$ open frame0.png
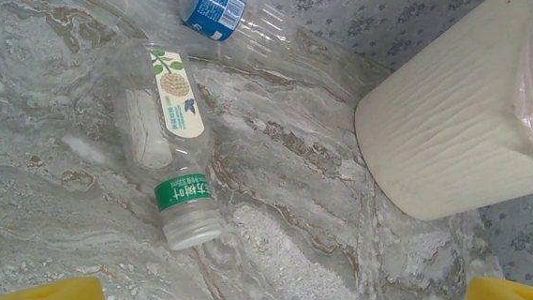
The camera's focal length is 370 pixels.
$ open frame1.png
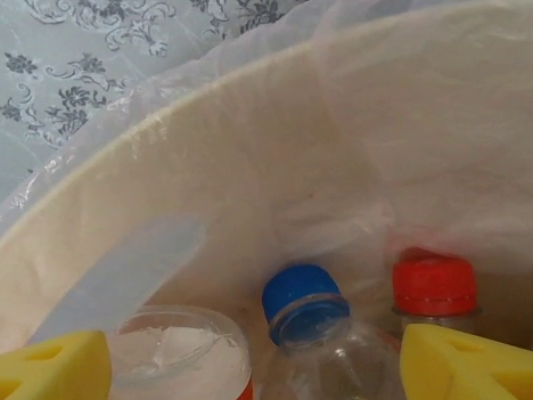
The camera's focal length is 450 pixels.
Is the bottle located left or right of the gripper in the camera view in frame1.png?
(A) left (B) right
B
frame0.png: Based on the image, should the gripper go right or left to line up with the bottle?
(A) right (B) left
B
